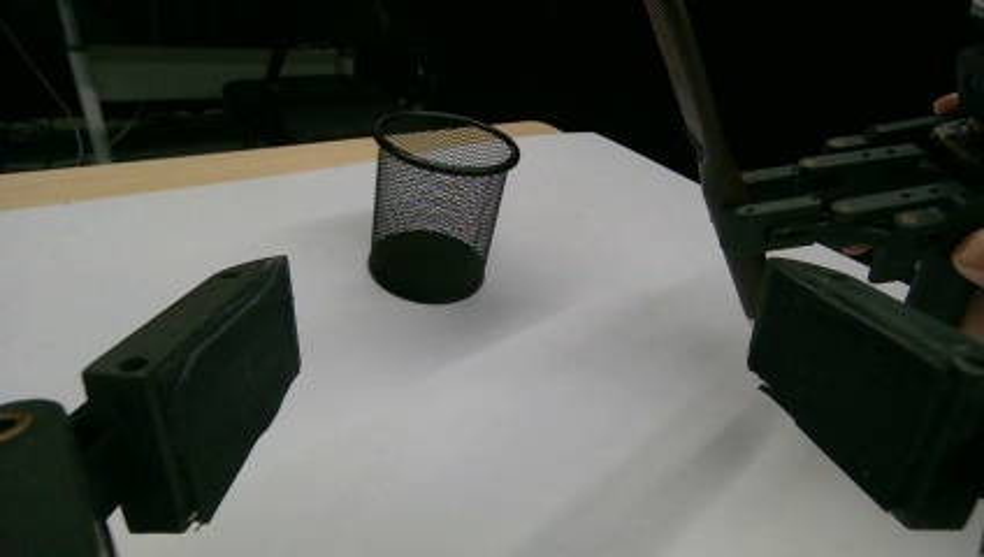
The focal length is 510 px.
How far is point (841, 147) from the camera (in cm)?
24.6
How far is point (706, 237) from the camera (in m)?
0.504
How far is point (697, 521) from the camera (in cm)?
24.1
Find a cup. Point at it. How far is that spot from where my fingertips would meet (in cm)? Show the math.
Where the fingertips would meet: pixel (536, 287), depth ≈ 11.2 cm
Cup: pixel (439, 233), depth ≈ 30.4 cm
Forward = object depth − fingertip depth = 30.4 − 11.2 = 19.2 cm
Right of the fingertips ≈ -4.1 cm
Down from the fingertips ≈ -2.9 cm
Distance = √(forward² + right² + down²) = √(19.2² + (-4.1)² + (-2.9)²) = 19.8 cm
